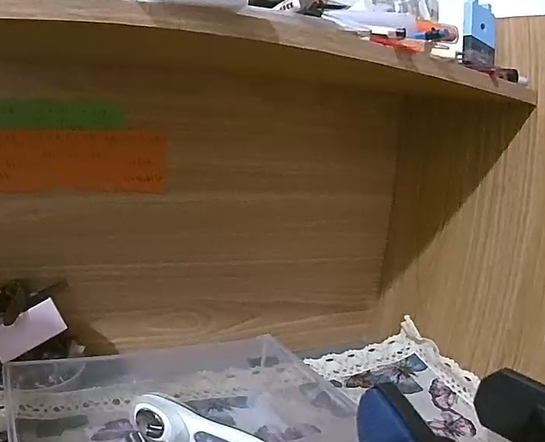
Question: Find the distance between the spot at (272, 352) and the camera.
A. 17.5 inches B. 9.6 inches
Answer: A

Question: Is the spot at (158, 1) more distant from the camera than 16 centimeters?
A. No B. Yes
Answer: B

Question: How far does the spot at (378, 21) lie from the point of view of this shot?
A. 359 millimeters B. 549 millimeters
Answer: A

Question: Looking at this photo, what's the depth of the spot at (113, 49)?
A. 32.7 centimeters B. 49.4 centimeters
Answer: A

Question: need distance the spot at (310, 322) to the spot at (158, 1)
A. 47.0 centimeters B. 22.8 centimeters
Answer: A

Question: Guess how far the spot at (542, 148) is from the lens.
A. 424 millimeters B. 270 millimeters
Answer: A

